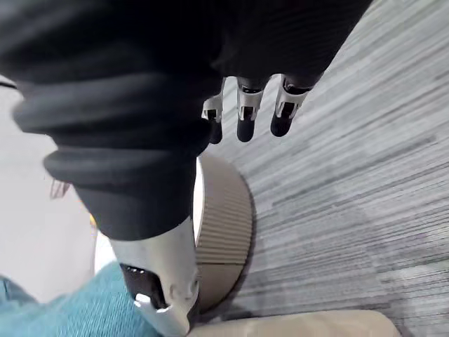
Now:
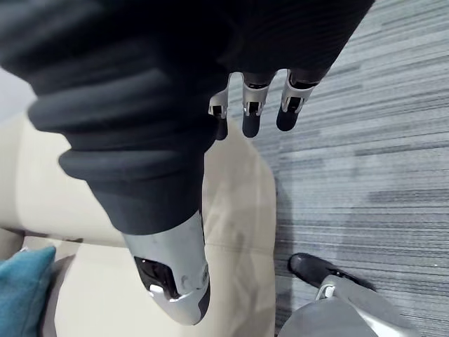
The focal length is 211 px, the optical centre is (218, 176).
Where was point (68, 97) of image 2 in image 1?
on the gripper
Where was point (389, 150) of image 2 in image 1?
out of view
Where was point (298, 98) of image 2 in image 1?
on the gripper
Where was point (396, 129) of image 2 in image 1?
out of view
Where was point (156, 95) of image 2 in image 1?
on the gripper
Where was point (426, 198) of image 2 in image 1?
out of view
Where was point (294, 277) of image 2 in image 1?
out of view
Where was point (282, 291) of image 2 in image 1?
out of view
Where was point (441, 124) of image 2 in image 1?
out of view
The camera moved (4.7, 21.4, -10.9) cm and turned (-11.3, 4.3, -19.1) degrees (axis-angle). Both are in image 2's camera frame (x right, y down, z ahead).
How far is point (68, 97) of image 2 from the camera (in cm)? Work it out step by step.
Same point in image 1: it moves with the camera, so can't triangulate
Estimated depth ≈ 4.7 cm
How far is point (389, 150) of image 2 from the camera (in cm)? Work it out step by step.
Same point in image 1: out of view, so can't triangulate
Estimated depth ≈ 57.5 cm
